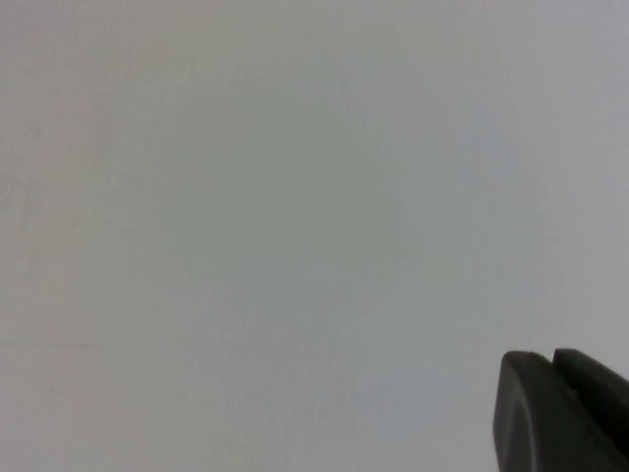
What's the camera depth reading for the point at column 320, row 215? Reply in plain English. I'd say 14.4 inches.
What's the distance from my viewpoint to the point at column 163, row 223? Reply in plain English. 14.5 inches.
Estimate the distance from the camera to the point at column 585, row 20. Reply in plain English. Looks like 15.0 inches.
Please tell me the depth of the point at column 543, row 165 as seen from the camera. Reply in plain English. It's roughly 14.5 inches from the lens.
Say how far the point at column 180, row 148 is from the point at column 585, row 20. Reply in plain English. About 10.5 inches apart.
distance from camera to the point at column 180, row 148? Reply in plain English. About 14.6 inches from the camera.
